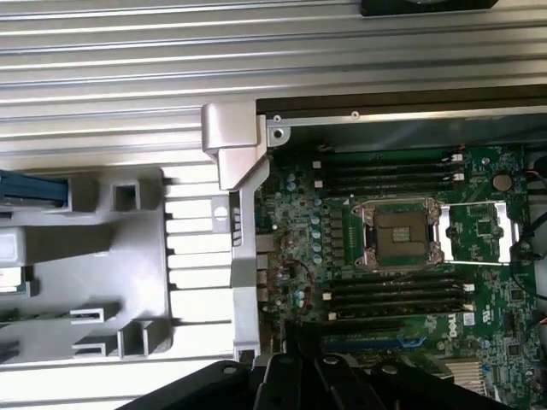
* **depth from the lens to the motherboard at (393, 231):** 36.0 cm.
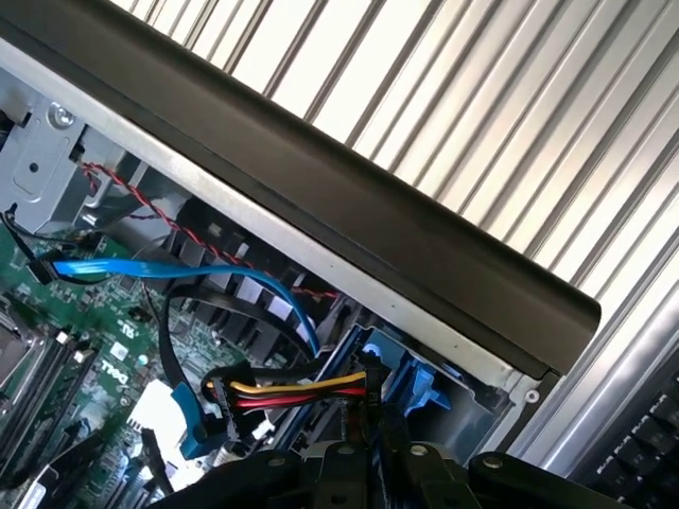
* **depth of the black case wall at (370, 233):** 15.9 cm.
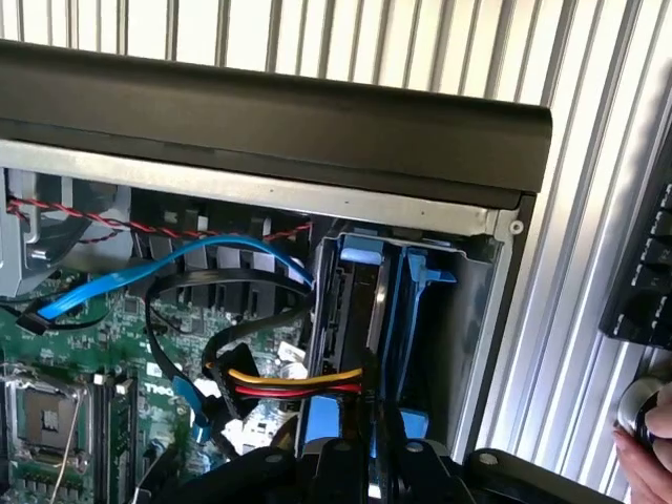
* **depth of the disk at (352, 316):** 18.1 cm.
